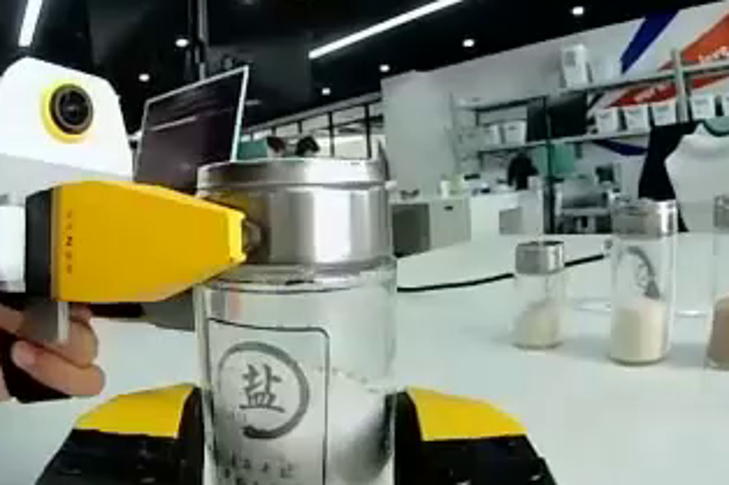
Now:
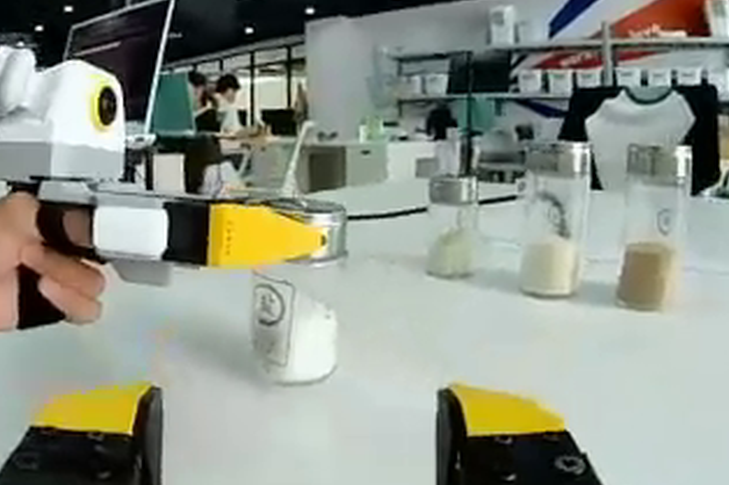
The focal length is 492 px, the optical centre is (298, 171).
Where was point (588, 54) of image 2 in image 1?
[661, 86]
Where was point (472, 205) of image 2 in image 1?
[559, 271]
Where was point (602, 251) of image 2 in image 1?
[691, 306]
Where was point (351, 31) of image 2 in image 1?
[427, 84]
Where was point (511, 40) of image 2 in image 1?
[585, 80]
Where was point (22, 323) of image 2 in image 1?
moved
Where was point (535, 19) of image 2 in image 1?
[606, 56]
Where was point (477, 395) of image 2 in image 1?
on the gripper
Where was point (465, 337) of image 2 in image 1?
[555, 414]
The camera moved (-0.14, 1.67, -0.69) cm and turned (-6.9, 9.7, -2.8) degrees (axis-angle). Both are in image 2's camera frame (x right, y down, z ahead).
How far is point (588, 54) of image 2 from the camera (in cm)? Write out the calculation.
In image 1: (661, 86)
Lens distortion: too large to triangulate
Estimated depth ≈ 432.0 cm
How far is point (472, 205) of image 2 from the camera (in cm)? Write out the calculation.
In image 1: (559, 271)
Lens distortion: too large to triangulate
Estimated depth ≈ 40.2 cm
